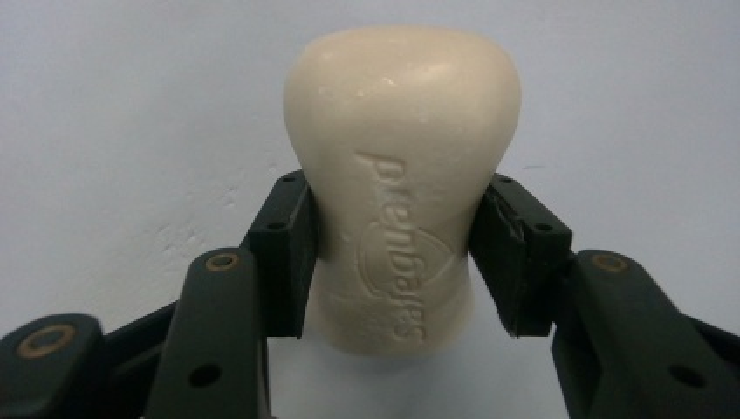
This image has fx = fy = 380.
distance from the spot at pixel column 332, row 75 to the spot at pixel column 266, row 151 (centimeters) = 6.2
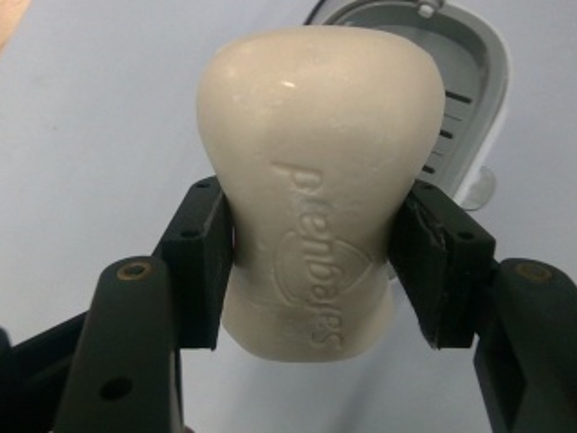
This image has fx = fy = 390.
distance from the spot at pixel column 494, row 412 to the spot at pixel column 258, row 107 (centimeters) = 7.3
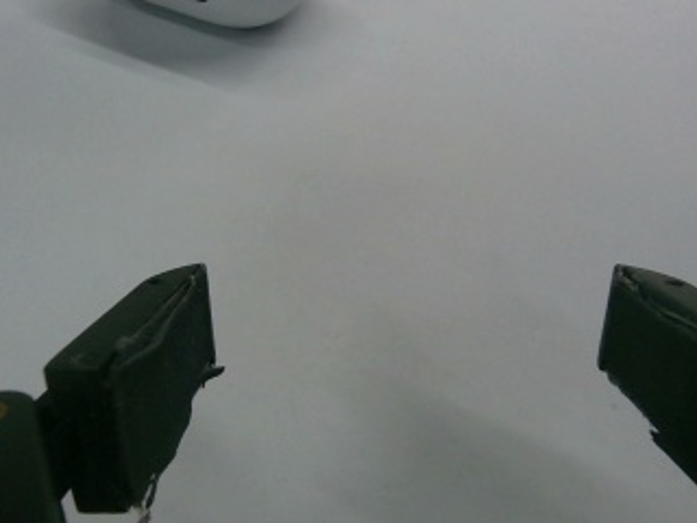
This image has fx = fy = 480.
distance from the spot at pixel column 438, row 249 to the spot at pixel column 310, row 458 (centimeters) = 8.6
